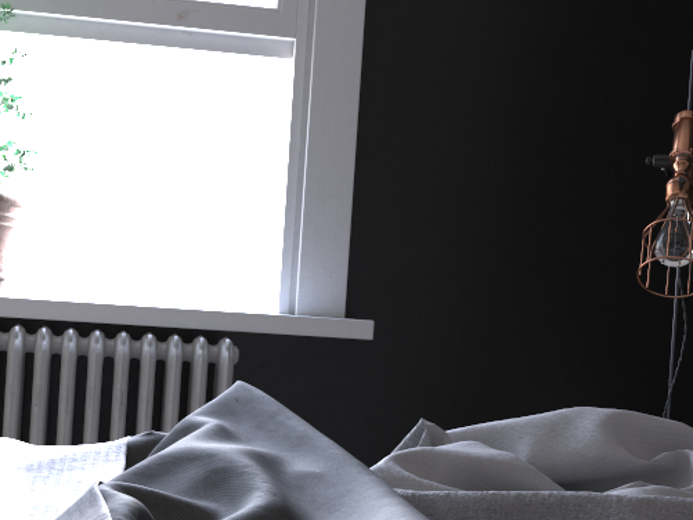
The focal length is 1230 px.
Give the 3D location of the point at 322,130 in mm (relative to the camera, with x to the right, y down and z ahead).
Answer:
(-85, -460, 4416)

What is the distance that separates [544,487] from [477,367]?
2.98 metres

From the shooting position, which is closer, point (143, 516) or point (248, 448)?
point (143, 516)

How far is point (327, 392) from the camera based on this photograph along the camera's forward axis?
453 cm

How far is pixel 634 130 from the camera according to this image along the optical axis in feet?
15.7

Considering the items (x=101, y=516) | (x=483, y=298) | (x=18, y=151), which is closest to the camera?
(x=101, y=516)

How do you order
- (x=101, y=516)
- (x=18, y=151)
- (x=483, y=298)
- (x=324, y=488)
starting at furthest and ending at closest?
1. (x=483, y=298)
2. (x=18, y=151)
3. (x=324, y=488)
4. (x=101, y=516)

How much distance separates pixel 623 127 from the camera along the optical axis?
4.79 meters

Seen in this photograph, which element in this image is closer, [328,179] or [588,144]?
[328,179]

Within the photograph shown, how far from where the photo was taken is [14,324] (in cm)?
432

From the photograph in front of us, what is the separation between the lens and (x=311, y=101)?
4411 mm

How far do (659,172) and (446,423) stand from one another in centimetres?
128

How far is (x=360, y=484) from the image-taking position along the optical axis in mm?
1394

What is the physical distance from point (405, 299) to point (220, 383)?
869 millimetres

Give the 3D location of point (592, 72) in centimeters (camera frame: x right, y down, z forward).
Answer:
(94, -71, 477)

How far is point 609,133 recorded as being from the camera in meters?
4.77

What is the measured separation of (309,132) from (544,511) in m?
3.09

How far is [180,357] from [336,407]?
2.43ft

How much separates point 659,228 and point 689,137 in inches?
56.5

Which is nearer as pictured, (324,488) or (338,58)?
(324,488)

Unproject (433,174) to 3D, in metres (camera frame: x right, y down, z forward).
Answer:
(0.33, -0.32, 4.63)

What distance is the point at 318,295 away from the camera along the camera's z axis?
14.4ft

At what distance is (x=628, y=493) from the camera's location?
1.57m
